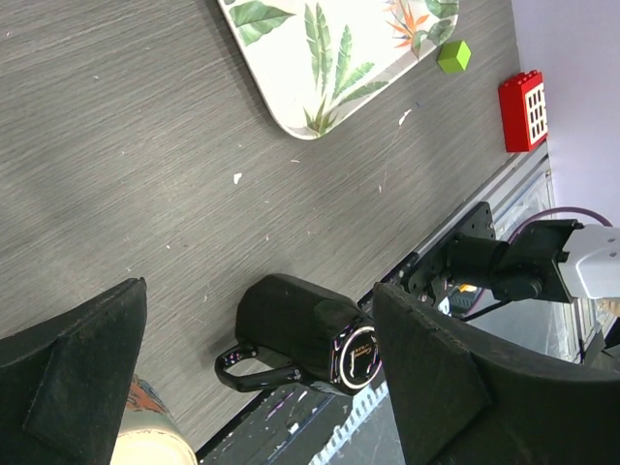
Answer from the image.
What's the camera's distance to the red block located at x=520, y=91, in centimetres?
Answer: Close to 56.3cm.
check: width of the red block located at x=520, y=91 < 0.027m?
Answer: No
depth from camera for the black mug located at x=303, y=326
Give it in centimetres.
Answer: It's 31.4cm away.
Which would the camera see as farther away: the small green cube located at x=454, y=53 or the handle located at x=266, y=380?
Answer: I think the small green cube.
